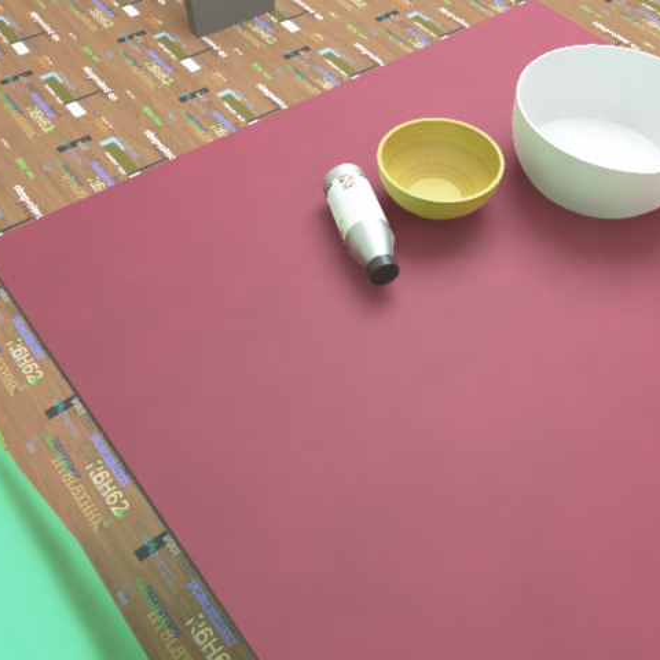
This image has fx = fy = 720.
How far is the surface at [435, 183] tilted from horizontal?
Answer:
3 degrees
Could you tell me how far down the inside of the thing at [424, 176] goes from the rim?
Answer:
2 inches
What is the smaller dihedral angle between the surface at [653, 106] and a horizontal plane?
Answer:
72 degrees
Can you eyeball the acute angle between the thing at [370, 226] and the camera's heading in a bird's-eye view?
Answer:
16 degrees
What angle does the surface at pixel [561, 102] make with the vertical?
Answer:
26 degrees
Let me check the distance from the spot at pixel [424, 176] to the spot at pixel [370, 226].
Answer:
6 inches
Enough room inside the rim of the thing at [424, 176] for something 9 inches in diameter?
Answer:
No
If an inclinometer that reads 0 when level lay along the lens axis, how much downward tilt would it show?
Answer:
54 degrees
